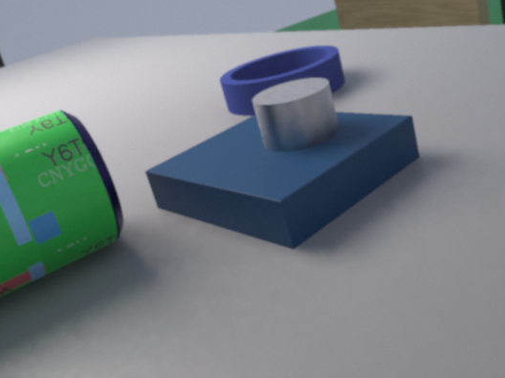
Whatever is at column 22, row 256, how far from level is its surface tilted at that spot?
70 deg
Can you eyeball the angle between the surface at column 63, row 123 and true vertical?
66 deg
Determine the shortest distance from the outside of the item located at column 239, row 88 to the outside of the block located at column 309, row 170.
6.1 cm
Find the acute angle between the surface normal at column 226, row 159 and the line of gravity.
0 deg
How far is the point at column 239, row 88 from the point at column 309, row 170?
18.6 cm
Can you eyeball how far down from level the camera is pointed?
22 deg
